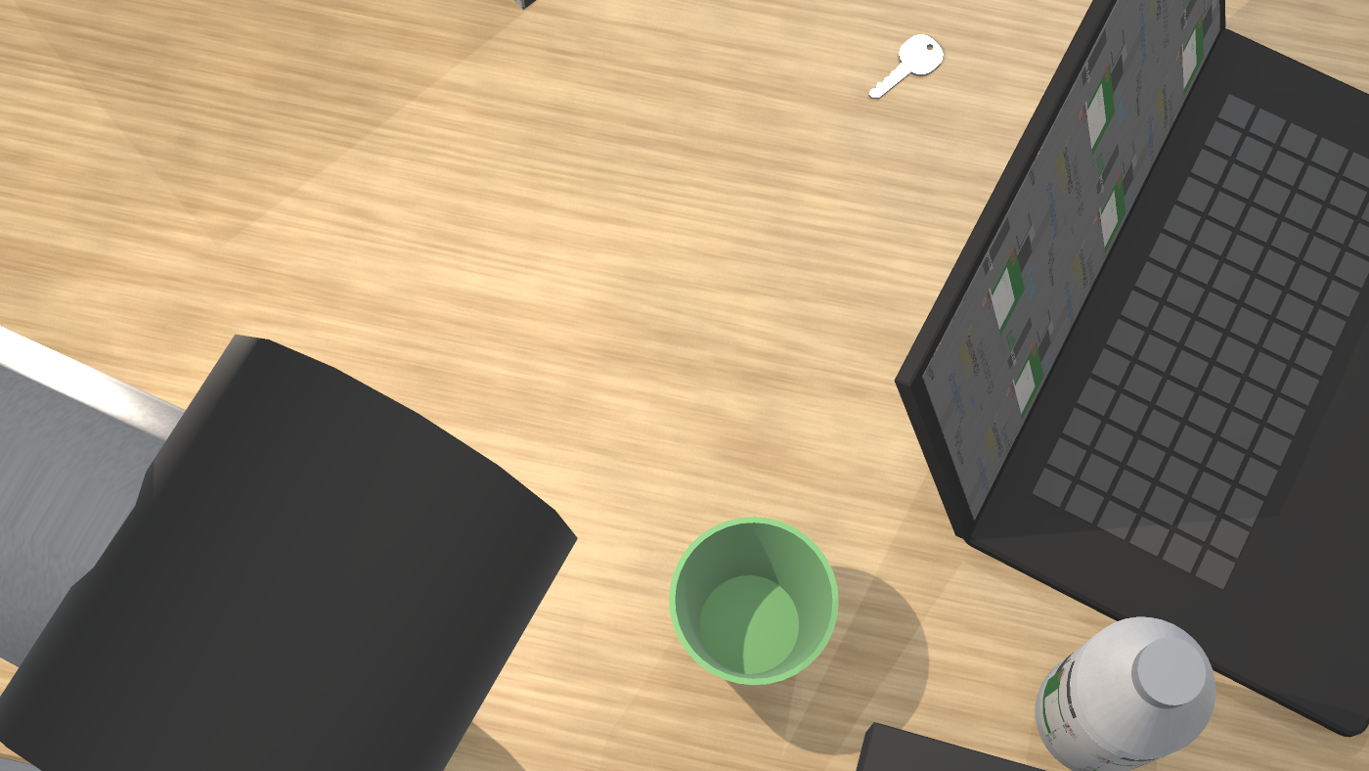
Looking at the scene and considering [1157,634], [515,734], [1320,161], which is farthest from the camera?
[1320,161]

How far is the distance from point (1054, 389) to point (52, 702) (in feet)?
2.427

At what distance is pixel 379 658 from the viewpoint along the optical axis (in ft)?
1.294

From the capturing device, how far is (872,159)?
3.612ft

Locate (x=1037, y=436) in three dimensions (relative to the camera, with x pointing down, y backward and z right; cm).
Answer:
(2.8, -104.3, 19.1)

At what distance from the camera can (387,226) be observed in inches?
42.95

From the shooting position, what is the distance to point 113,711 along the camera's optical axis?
383 millimetres

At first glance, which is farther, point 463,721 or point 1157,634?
point 1157,634

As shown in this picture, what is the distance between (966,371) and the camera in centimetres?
90.8

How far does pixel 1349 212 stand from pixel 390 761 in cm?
82.0

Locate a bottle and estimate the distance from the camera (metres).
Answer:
(1126,697), 0.877 metres

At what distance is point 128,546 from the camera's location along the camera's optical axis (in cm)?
40.4

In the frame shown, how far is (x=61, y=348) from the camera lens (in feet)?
3.516

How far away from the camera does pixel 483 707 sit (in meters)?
1.015

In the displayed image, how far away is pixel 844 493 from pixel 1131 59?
0.273m

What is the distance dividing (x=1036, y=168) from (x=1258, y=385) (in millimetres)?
243

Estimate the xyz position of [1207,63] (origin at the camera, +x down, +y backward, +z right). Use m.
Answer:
(-0.184, -1.104, 0.299)

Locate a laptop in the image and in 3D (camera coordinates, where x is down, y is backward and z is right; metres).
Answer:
(1172,352), at (-0.018, -1.055, 0.267)

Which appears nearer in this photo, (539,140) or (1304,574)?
(1304,574)
